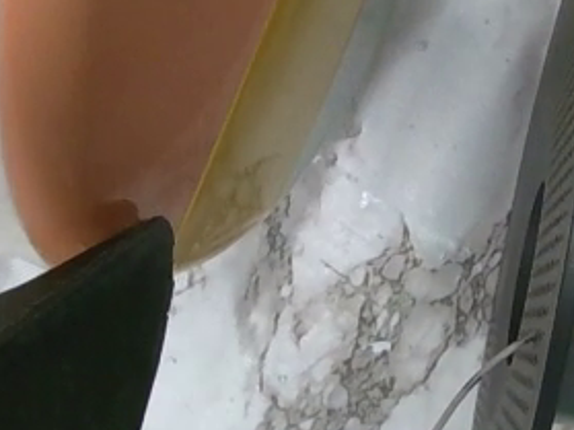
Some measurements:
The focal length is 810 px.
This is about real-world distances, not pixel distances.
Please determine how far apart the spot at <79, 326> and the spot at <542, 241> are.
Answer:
around 9.3 centimetres
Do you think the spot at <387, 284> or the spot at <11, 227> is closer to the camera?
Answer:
the spot at <11, 227>
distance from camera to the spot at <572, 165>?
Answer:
around 14.6 centimetres
